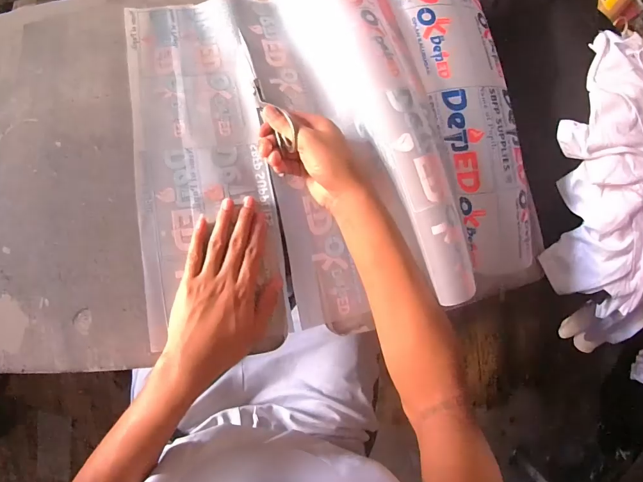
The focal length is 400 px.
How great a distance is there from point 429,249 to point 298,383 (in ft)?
1.09

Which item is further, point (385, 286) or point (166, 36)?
point (166, 36)

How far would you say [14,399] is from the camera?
2.949 ft

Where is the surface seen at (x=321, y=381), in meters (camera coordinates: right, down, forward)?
(0.008, 0.222, 0.606)

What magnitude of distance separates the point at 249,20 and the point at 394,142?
0.30m

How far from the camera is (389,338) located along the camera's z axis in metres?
0.43

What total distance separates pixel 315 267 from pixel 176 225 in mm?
169

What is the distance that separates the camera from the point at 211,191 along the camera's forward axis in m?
0.45

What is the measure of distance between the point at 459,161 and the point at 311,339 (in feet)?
1.16

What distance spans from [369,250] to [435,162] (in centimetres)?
11.7

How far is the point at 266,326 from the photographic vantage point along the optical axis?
1.375 feet

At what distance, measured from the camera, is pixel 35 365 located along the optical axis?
342 mm

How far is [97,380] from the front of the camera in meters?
1.02

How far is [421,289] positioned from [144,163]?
34.7 cm

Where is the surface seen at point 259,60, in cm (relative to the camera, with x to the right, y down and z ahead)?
(-7.5, -24.7, 49.9)

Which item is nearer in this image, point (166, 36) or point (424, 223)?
point (424, 223)

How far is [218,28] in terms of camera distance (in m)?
0.49

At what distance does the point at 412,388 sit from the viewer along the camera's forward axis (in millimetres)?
416

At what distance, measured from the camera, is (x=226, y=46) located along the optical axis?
0.49 meters

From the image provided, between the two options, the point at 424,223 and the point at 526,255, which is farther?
the point at 526,255

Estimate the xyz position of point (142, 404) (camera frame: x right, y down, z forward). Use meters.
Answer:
(-0.171, 0.172, 0.350)
